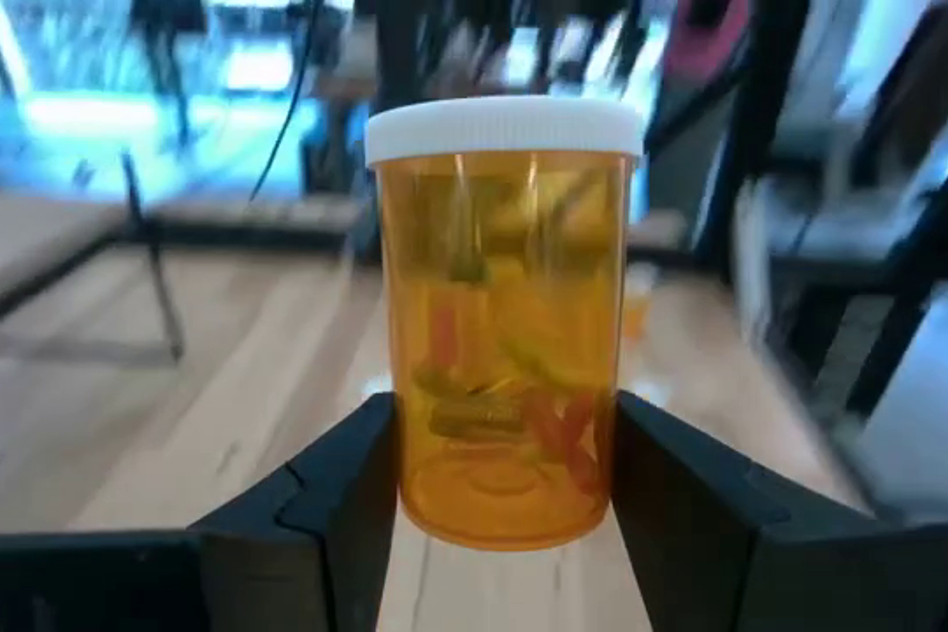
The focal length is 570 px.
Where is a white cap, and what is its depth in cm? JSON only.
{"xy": [487, 123], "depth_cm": 8.0}
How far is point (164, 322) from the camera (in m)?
0.56
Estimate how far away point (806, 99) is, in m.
0.62
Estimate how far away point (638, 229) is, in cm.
72.7
